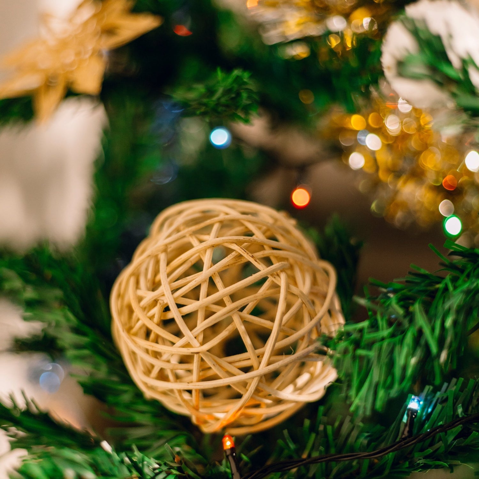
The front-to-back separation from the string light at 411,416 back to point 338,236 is 7.3 cm.
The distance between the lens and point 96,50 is 26.1 cm.
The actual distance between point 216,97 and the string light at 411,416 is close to 14.1 cm.
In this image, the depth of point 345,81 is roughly 22.0 cm.
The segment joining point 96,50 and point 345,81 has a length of 12.9 cm.
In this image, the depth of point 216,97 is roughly 20.8 cm.
